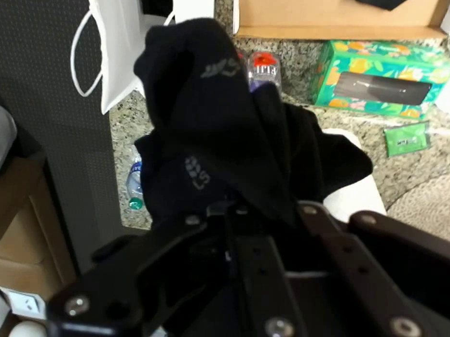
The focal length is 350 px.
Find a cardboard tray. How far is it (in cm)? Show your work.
Position in the image: (319, 15)
Opposite edges: (233, 14), (444, 14)
Apparent span = 444 - 233 = 211 px
True span ≈ 39.2 cm
Depth = focal length * true span / apparent span = 350 * 39.2 / 211 = 65.0 cm
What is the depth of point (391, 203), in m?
0.85
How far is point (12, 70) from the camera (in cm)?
177.5
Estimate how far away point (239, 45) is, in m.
0.75
